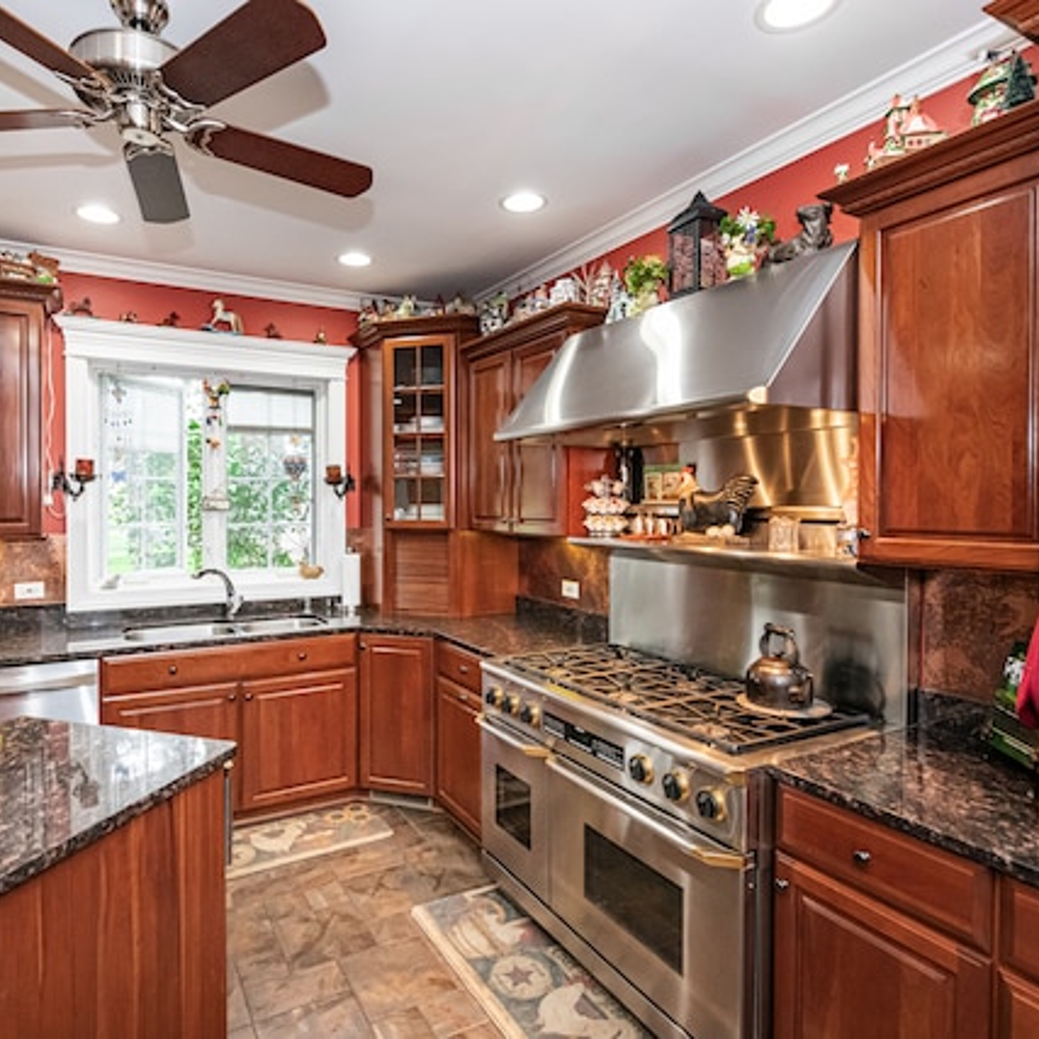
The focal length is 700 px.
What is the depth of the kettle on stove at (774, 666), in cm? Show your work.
Edges: (775, 623), (775, 709)
Actual span ≈ 26.3 cm
Span in pixels = 709 - 623 = 86 px
Depth = focal length × actual span / span in pixels = 700 × 26.3 / 86 = 214.1 cm
